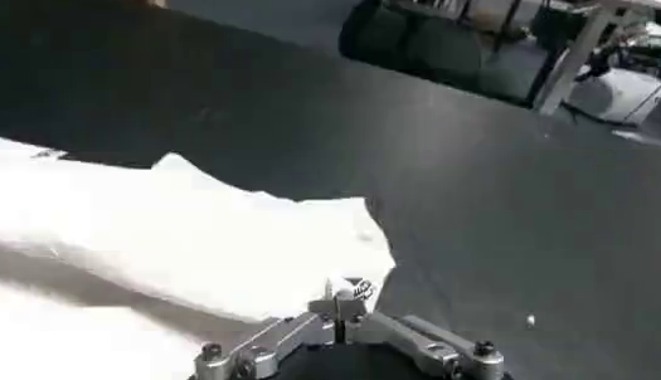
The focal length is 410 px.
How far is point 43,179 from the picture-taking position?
10.22 inches

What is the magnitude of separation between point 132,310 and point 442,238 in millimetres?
233

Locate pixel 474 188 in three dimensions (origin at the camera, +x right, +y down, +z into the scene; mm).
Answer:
(136, -1, 395)

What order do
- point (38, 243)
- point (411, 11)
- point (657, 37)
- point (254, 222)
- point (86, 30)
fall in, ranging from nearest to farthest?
point (38, 243)
point (254, 222)
point (86, 30)
point (411, 11)
point (657, 37)

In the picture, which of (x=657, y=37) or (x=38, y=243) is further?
(x=657, y=37)

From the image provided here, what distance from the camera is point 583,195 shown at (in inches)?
16.59

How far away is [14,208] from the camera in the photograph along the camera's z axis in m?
0.24

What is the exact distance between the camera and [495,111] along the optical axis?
52.4 cm

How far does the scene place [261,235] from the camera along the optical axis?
283 mm

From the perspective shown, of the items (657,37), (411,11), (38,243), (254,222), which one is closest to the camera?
(38,243)

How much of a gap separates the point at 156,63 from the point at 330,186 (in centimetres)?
26.6

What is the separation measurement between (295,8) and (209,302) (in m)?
3.31

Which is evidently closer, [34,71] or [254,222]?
[254,222]

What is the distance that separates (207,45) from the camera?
1.702 feet

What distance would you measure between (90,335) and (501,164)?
0.40 metres

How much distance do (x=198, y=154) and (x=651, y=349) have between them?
378 mm

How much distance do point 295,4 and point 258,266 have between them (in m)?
3.34

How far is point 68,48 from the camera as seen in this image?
17.93 inches

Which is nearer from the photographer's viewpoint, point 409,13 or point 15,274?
point 15,274

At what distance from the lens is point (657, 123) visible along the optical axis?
2.70 meters

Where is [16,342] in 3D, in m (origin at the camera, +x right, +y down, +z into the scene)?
(-0.168, 0.082, 0.208)

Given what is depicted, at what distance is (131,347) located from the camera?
0.719 feet

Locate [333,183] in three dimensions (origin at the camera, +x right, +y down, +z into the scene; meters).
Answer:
(0.002, -0.006, 0.361)
